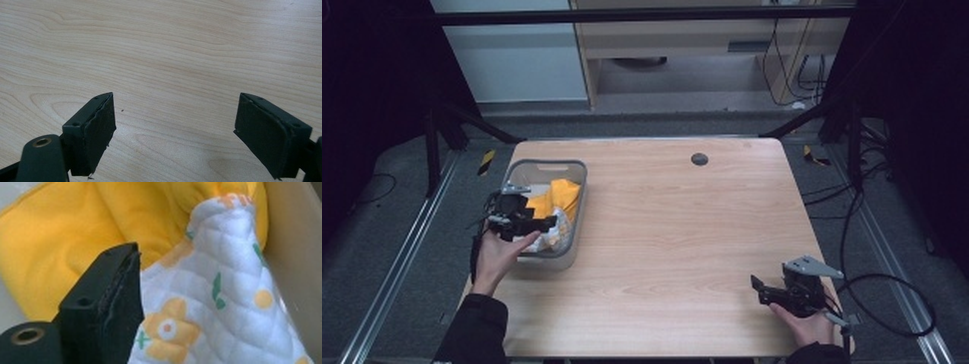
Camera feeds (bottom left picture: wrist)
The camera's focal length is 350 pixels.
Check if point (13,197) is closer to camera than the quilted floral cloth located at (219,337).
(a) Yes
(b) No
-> b
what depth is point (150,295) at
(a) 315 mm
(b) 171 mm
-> b
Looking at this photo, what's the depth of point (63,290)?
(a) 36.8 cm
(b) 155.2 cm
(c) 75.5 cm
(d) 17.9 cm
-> d
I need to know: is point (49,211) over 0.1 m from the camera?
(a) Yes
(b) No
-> a
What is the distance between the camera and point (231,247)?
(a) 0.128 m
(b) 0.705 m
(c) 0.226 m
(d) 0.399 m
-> a
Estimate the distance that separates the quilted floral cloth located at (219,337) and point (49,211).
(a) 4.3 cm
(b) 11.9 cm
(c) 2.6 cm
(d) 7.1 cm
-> b
